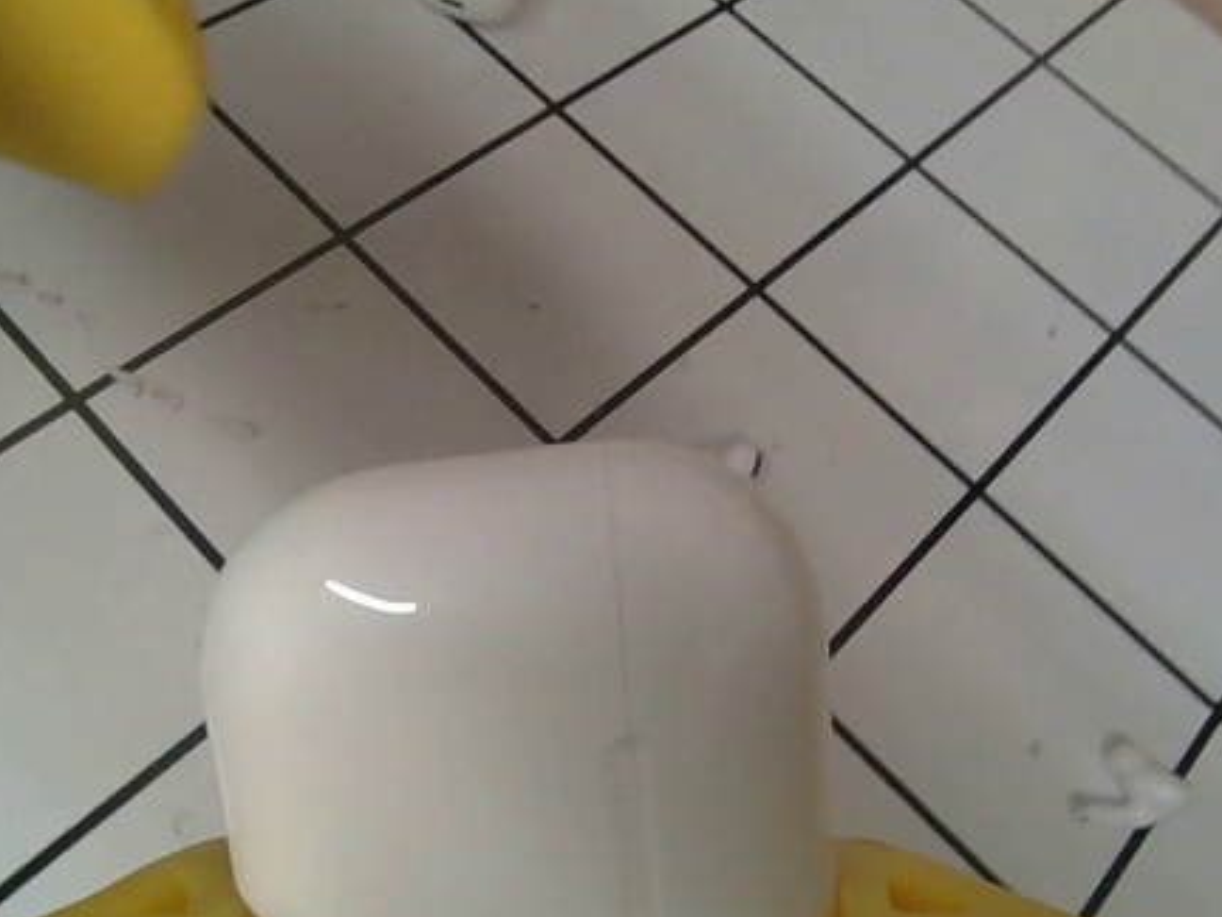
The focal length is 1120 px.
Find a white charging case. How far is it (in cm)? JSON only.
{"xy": [513, 689], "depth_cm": 7.1}
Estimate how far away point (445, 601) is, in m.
0.072
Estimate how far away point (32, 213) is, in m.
0.343
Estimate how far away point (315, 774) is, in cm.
7.3
